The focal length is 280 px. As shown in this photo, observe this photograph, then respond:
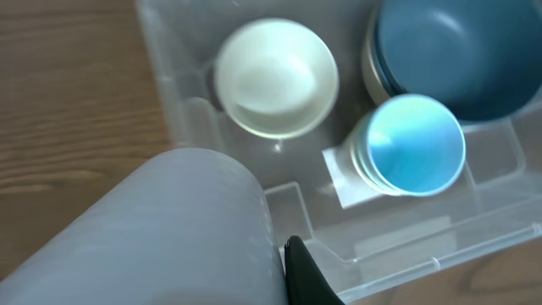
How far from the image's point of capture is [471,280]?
1.052ft

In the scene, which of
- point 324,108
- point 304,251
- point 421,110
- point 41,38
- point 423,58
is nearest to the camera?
point 304,251

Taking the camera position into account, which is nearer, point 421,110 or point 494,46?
point 421,110

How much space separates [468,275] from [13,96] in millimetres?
586

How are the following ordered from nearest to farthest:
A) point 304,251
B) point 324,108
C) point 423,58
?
point 304,251
point 324,108
point 423,58

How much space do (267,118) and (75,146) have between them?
231 mm

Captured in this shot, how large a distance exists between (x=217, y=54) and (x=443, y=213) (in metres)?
0.34

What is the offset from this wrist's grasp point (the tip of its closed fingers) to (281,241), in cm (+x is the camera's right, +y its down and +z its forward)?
(1.2, 6.9, 22.3)

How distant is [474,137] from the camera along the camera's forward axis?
34.3cm

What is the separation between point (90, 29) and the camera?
0.34m

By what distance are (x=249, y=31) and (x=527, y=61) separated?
0.878ft

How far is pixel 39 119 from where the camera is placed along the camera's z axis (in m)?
0.33

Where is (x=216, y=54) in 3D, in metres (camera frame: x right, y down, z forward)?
(-0.071, -0.124, 0.346)

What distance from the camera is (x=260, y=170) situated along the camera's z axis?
32.9 centimetres

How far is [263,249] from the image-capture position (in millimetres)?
78

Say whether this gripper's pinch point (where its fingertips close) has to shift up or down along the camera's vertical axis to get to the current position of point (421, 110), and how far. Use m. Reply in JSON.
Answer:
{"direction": "up", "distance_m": 0.068}

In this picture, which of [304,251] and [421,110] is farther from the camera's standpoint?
[421,110]

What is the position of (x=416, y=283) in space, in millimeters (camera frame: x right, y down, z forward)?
(168, 153, 318)

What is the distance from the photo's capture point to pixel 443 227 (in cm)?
32.7

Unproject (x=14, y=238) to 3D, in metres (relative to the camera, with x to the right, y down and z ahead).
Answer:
(-0.292, 0.097, 0.309)

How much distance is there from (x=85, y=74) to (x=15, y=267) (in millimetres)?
234

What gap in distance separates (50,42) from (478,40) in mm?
503

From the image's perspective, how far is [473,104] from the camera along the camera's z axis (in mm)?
269

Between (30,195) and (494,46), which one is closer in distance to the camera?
(494,46)

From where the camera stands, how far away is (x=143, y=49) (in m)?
0.34

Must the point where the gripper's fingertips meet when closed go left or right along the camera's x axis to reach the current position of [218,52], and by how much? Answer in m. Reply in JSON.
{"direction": "left", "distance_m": 0.067}

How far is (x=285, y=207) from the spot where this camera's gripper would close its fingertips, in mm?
231
